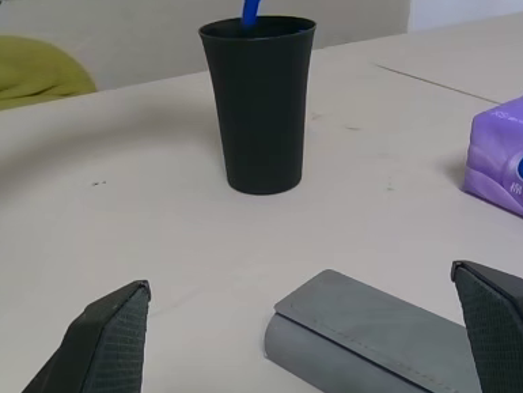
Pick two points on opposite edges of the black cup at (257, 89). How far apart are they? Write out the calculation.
Physical span ≈ 12.6 cm
Edges: (257, 23), (257, 193)
Apparent span = 193 - 23 = 170 px
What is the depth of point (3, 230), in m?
0.389
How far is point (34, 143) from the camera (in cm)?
52.5
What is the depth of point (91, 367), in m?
0.092
